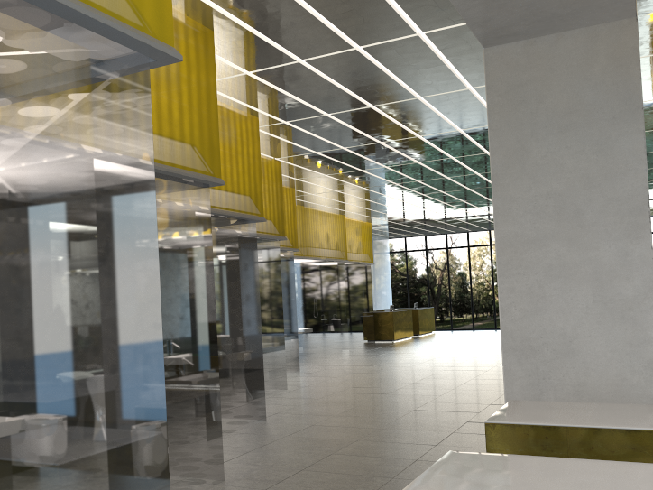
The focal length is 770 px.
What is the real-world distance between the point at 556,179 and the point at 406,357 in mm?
20049

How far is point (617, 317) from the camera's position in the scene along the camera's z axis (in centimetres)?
1005

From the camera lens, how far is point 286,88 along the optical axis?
44.4 ft

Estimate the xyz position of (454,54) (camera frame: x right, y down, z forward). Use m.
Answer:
(1.82, -2.85, 12.70)

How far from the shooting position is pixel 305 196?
27.8 metres

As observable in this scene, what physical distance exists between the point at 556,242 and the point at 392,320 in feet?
98.5

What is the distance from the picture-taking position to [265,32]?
34.8 feet

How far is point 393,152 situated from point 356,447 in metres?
10.1

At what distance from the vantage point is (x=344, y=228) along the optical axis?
35081 mm

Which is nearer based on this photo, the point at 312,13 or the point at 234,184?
the point at 312,13

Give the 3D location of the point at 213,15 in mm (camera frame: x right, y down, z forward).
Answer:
(-1398, -2867, 9758)

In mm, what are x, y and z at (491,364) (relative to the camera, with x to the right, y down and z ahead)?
(4977, 3797, 26361)

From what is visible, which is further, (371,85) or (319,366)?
(319,366)

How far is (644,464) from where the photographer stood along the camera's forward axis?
560 centimetres

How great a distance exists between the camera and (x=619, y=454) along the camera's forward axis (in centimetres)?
707

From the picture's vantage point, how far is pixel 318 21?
412 inches

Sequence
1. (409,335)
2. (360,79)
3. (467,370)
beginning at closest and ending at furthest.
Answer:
(360,79) < (467,370) < (409,335)

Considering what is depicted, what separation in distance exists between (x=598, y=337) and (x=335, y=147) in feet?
33.4

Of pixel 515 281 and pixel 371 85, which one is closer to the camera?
pixel 515 281

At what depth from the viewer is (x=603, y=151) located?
10.2m

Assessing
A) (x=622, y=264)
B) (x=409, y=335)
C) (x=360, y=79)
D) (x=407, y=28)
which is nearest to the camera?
(x=622, y=264)

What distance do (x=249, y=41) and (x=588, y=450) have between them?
6676mm

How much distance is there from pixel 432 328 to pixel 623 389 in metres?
37.8
